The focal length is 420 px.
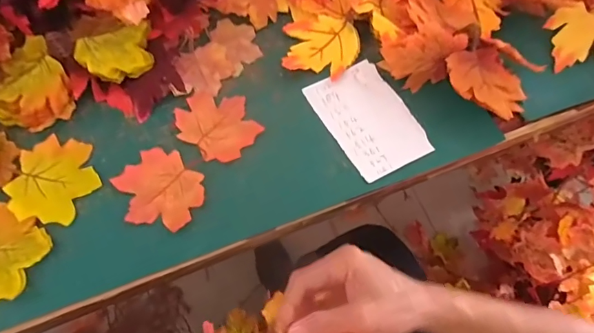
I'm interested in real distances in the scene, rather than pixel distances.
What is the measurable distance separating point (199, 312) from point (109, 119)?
2.185ft

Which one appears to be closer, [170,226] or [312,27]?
[170,226]

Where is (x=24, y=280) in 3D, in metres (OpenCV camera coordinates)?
(-0.249, 0.104, 0.388)

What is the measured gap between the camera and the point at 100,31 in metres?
0.468

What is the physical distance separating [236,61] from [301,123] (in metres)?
0.115

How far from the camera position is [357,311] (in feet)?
1.097

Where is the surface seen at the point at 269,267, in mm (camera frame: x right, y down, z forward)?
(-68, 253, 1055)

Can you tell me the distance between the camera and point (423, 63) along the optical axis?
0.463 m

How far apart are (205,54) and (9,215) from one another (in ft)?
0.873

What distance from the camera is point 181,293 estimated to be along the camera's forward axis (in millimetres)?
1049

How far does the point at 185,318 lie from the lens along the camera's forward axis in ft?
3.288

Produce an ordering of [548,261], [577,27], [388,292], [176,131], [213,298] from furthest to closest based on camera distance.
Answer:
1. [213,298]
2. [548,261]
3. [577,27]
4. [176,131]
5. [388,292]

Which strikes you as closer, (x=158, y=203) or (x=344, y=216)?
(x=158, y=203)

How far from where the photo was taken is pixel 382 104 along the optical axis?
0.494 m

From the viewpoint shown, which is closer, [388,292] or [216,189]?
[388,292]

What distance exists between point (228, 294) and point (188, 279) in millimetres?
106

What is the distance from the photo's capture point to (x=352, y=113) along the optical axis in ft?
1.598

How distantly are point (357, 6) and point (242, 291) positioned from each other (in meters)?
0.752

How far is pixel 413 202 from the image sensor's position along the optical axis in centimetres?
115.1

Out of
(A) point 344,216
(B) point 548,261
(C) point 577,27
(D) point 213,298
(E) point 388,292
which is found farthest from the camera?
(A) point 344,216

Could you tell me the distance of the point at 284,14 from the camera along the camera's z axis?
54.1cm

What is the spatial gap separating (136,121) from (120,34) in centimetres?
9.8

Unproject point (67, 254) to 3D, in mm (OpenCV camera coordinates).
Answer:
(-218, 84, 404)
